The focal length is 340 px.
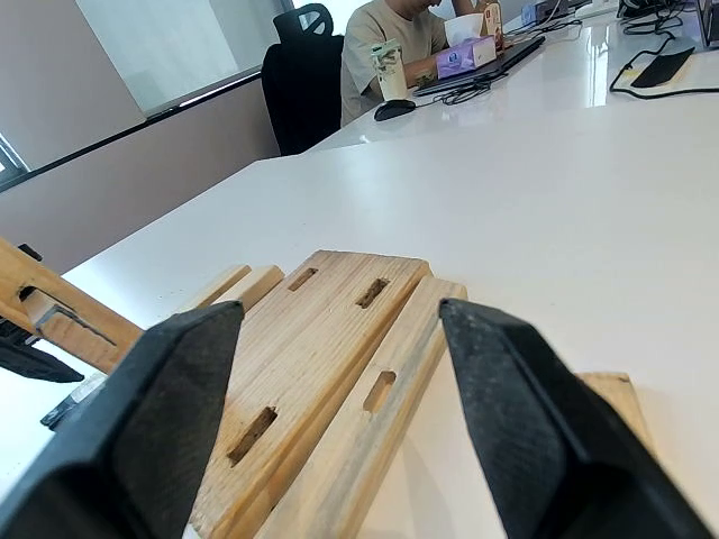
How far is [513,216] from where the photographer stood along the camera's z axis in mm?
333

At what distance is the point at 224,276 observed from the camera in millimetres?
392

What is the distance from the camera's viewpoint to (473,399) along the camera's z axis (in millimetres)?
82

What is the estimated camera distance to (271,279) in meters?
0.361

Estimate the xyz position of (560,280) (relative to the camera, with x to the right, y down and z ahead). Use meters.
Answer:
(0.152, -0.007, 0.249)

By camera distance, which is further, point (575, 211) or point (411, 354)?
point (575, 211)

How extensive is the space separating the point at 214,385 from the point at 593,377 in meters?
0.186

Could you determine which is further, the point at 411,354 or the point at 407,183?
the point at 407,183

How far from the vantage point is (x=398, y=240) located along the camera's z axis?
37.4 cm

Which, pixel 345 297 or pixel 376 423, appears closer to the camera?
pixel 376 423

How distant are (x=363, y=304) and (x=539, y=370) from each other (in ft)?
0.676

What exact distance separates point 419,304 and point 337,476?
0.127m

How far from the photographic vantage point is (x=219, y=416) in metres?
0.086

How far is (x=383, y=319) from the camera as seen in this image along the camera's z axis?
0.247 meters

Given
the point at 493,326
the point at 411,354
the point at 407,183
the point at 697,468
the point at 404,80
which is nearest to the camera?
the point at 493,326

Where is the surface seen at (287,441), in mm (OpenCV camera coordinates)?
(-36, 84, 188)

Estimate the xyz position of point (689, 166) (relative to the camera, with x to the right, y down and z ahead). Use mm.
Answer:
(301, -109, 300)

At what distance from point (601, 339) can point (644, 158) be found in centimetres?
24.9

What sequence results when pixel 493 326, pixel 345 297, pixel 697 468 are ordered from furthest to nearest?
pixel 345 297 > pixel 697 468 > pixel 493 326

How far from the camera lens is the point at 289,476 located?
0.186 metres

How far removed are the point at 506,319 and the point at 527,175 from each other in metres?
0.378

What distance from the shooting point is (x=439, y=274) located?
303 mm
